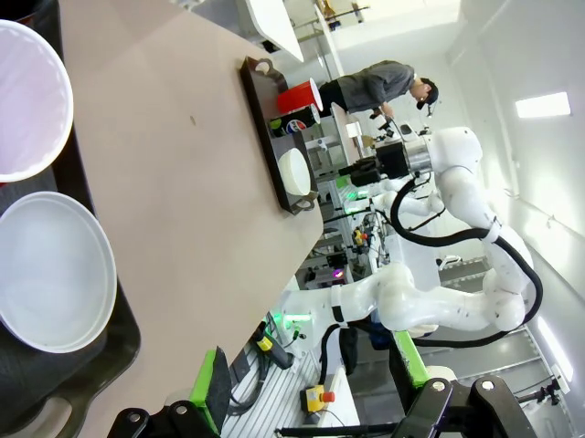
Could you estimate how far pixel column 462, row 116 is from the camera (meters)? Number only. 3.768
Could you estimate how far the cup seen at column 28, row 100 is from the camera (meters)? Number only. 0.165
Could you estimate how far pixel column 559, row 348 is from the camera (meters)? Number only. 2.537
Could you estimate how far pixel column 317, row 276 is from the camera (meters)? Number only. 3.374
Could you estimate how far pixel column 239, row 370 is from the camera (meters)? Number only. 0.701
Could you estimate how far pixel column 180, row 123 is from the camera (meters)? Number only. 0.481
